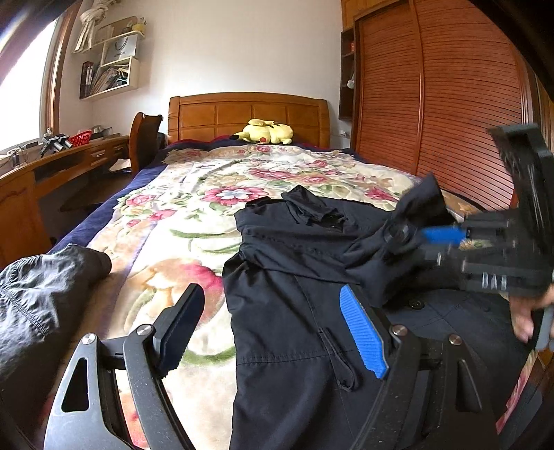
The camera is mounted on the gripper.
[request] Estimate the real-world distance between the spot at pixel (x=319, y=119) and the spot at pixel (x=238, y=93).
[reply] 74cm.
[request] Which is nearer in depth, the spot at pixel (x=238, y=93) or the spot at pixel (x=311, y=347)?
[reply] The spot at pixel (x=311, y=347).
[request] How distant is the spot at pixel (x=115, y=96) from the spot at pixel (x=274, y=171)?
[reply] 171cm.
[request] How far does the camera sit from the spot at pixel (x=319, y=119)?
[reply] 170cm.
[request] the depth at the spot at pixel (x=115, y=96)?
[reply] 123cm.
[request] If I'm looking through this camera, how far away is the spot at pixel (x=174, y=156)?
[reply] 122cm.
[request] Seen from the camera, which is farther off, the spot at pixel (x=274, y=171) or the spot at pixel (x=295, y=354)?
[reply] The spot at pixel (x=274, y=171).
